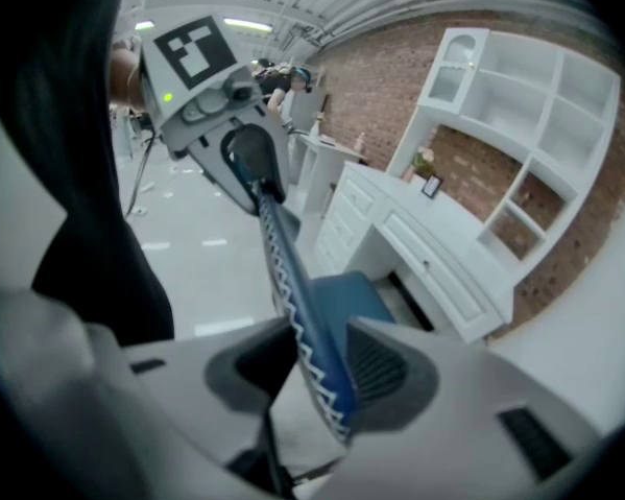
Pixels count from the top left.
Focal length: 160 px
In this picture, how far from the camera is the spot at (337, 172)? 1496 mm
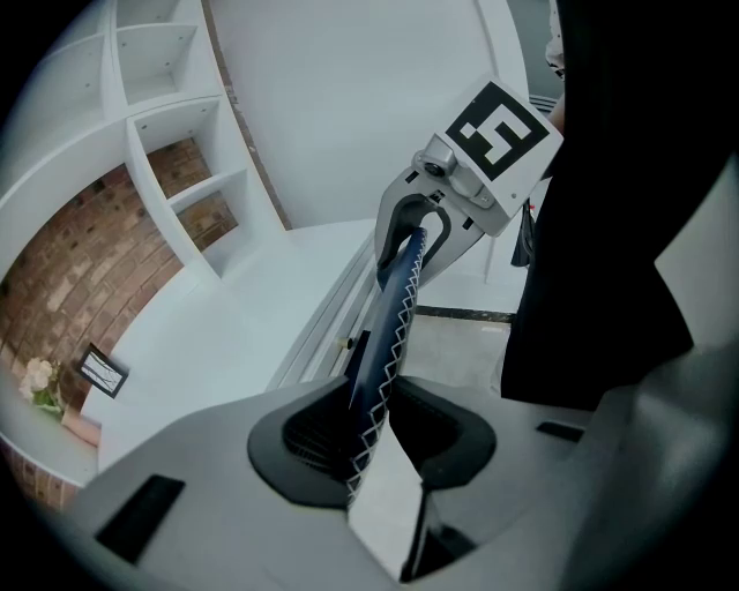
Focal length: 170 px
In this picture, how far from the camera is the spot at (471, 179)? 100 mm
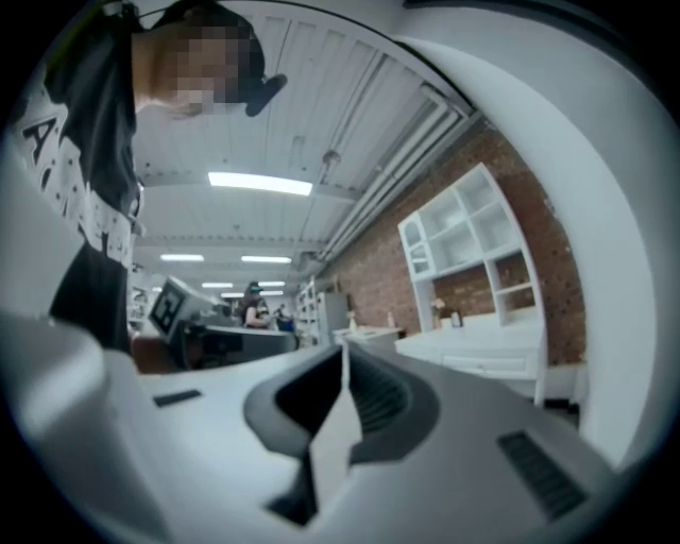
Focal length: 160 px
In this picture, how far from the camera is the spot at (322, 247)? 4031 mm
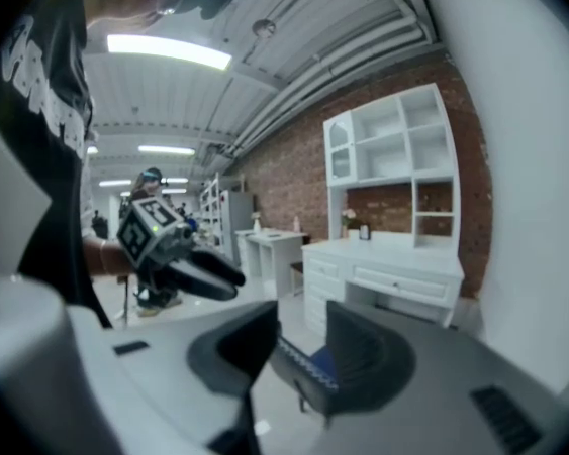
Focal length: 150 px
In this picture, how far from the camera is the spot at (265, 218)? 2991 mm
